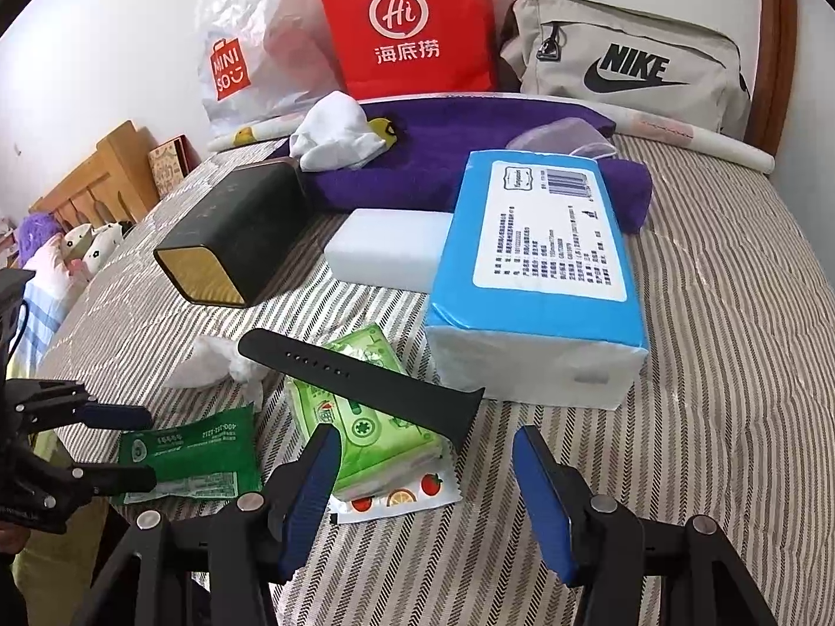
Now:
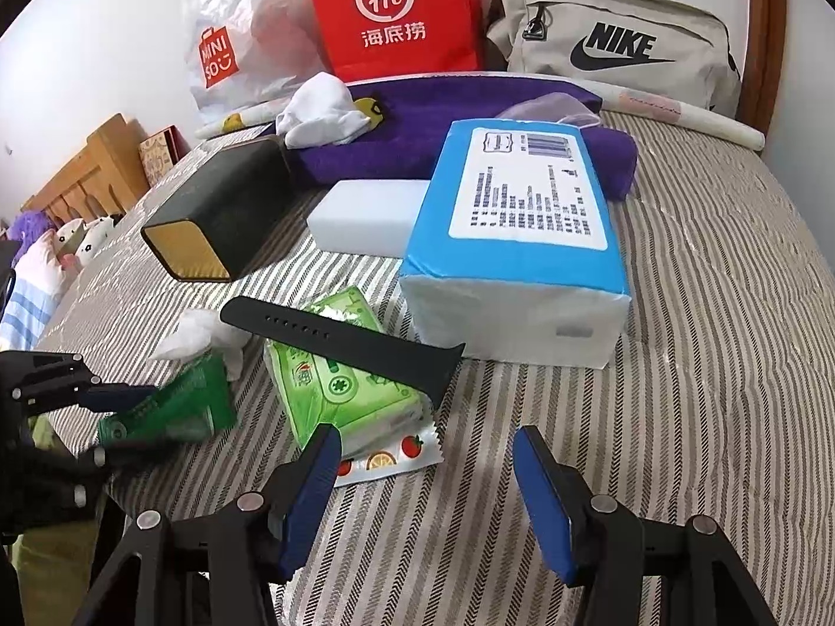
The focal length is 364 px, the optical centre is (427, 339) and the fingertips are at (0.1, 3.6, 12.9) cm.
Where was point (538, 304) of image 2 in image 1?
[558, 355]
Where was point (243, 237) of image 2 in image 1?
[258, 262]
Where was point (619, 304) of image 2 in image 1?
[636, 356]
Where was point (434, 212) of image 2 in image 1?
[457, 256]
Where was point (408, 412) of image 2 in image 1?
[429, 454]
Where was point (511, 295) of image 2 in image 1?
[533, 346]
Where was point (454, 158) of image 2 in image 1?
[475, 195]
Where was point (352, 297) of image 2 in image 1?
[373, 337]
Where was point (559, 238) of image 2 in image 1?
[581, 288]
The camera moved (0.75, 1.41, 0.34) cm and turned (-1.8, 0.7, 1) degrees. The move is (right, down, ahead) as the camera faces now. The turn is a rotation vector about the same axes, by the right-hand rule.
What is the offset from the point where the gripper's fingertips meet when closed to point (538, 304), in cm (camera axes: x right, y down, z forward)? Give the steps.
In image 1: (558, 355)
Lens distortion: too large to triangulate
Depth by eye ≈ 13.0 cm
Right of the camera = (x - centre x) × depth / focal length = (538 - 427) × 13.0 / 364 = 4.0 cm
Down from the camera = (y - centre y) × depth / focal length = (304 - 339) × 13.0 / 364 = -1.2 cm
From the fingertips = (right, down, depth) - fingertips = (4.0, -1.2, 13.0) - (0.1, 3.6, 12.9) = (3.9, -4.8, 0.1) cm
Between the fingers? no
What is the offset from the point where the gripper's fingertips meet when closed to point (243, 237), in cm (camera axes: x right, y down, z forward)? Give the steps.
In image 1: (258, 262)
Lens distortion: too large to triangulate
Depth by eye ≈ 23.8 cm
Right of the camera ≈ -13.7 cm
Down from the camera ≈ -7.6 cm
From the fingertips = (right, down, depth) - fingertips = (-13.7, -7.6, 23.8) - (0.1, 3.6, 12.9) = (-13.8, -11.2, 10.9) cm
Between the fingers? no
